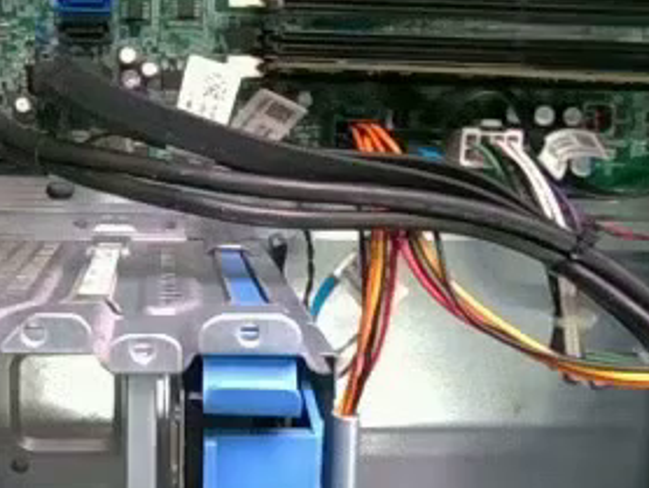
Prompt: Kindly provide the distance between the surface at x=472, y=281 and the surface at x=201, y=461. (Unit: inches)
Response: Looks like 7.3in.

Prompt: Kindly provide the distance between the surface at x=311, y=180 and the surface at x=517, y=302. (Unit: inches)
Response: Looks like 5.3in.

Prompt: Kindly provide the distance between the surface at x=545, y=178 and the surface at x=148, y=379. (Unit: inches)
Response: Looks like 5.9in.

Prompt: Who's farther from the camera here, the surface at x=517, y=302 or the surface at x=148, y=379?
Response: the surface at x=517, y=302

Prompt: I'd like the distance from the camera to the surface at x=311, y=180. (Unit: inches)
Response: I'd estimate 8.9in.

Prompt: Is the surface at x=545, y=178 nearer than 5in to the camera or not?
Response: No

Prompt: Which is farther out, the surface at x=472, y=281 or the surface at x=201, y=461?
Response: I think the surface at x=472, y=281.

Prompt: Checking: how far is the surface at x=351, y=426 from my camera right now? (Unit: inches)
Response: Somewhere near 6.8in.

